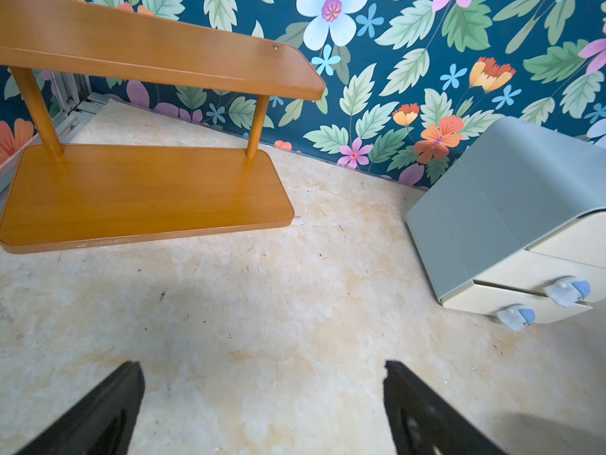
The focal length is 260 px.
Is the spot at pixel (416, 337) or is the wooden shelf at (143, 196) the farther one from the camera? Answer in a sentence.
My answer is the spot at pixel (416, 337).

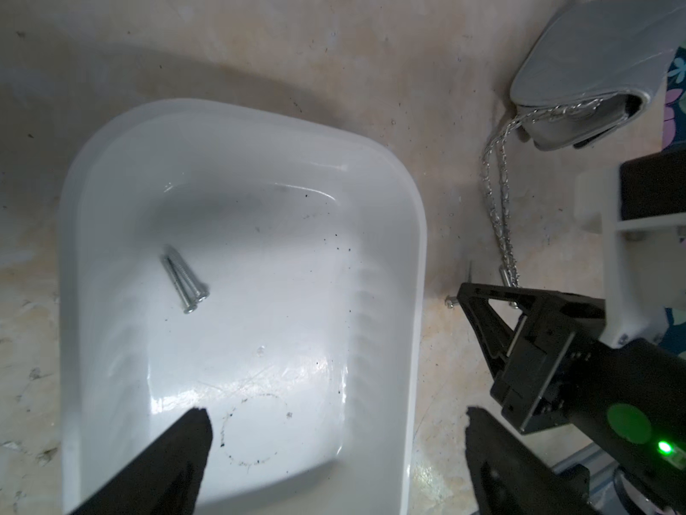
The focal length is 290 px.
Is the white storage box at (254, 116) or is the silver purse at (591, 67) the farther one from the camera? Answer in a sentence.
My answer is the silver purse.

